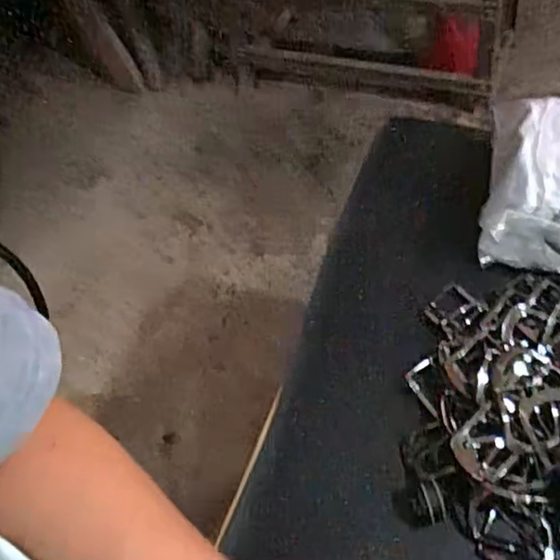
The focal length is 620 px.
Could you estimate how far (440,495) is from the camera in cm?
44.5

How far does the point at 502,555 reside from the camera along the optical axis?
41.8cm

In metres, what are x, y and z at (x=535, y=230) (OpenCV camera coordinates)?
(0.222, -0.043, 0.506)

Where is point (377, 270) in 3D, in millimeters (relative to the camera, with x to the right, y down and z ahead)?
(97, -9, 580)

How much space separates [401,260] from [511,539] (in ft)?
0.869

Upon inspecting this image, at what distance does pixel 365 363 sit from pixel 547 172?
0.733 ft

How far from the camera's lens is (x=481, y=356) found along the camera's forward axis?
0.493m

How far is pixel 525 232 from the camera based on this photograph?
1.688 ft

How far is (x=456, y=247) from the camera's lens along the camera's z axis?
0.572 meters

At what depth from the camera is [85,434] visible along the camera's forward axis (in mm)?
372

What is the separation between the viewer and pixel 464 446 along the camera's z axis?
1.480ft

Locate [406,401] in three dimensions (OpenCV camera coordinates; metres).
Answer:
(0.106, 0.099, 0.490)

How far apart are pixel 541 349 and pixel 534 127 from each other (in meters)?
0.210

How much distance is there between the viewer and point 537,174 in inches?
19.95

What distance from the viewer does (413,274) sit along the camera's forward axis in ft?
1.865
